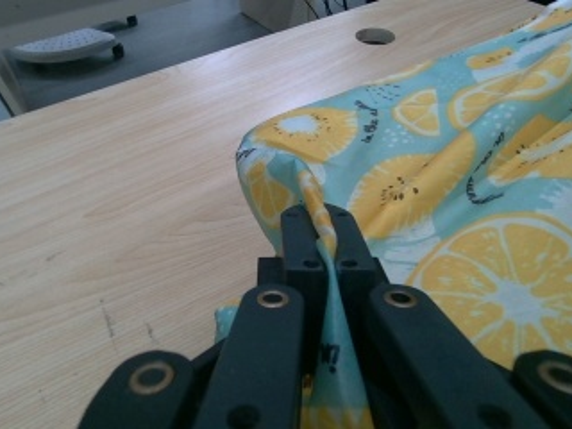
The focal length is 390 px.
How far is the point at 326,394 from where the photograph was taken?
0.074m

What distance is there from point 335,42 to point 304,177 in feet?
1.402

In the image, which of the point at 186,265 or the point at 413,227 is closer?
the point at 413,227

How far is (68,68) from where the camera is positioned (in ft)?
5.314

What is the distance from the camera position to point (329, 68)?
0.439 m

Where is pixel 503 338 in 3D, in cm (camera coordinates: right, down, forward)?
(5.9, 3.4, 10.7)

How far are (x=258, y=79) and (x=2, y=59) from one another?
1375 millimetres

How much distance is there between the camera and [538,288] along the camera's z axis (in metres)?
0.115

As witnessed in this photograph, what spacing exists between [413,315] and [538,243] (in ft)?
0.270

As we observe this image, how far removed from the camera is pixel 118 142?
14.06 inches

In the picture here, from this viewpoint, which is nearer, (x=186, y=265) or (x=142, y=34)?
(x=186, y=265)

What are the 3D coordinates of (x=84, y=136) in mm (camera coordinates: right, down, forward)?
(-193, -74, 364)

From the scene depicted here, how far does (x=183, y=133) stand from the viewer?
1.198 feet

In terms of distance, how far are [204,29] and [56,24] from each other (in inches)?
32.13

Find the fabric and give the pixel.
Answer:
(501, 179)

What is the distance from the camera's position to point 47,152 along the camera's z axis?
348 millimetres

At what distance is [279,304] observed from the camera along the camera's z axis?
0.225 feet

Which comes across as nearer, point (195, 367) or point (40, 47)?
point (195, 367)
